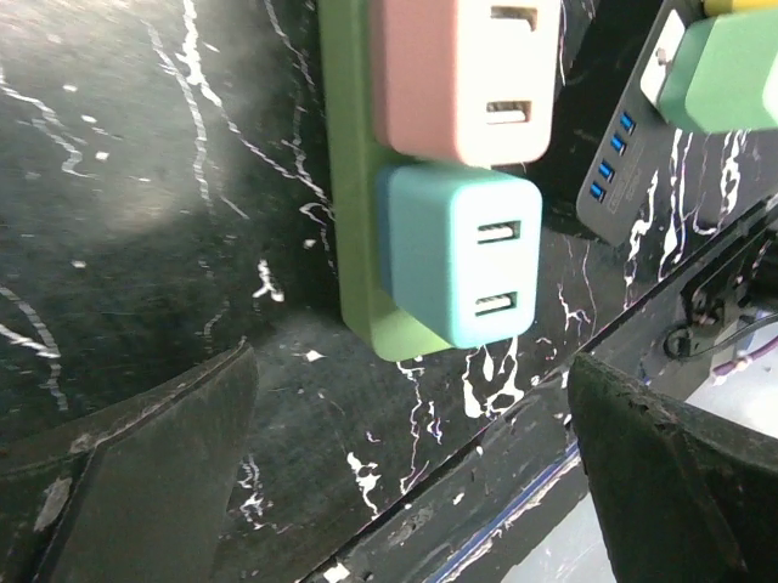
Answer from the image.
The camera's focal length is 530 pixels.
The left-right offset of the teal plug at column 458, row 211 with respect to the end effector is twelve millimetres to the right.
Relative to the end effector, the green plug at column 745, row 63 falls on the right.
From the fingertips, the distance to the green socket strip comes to twenty-six millimetres.
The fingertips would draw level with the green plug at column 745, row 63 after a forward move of one hundred twelve millimetres.
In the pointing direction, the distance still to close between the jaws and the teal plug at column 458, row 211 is seven millimetres.
